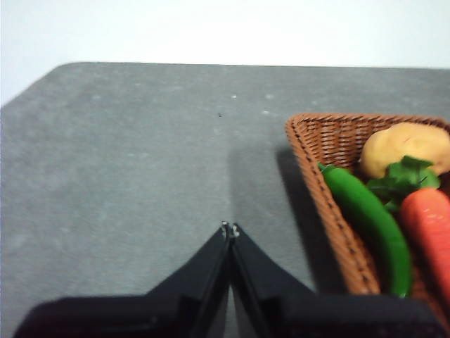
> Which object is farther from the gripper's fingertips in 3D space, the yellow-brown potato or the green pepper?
the yellow-brown potato
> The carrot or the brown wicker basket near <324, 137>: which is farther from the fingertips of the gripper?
the brown wicker basket
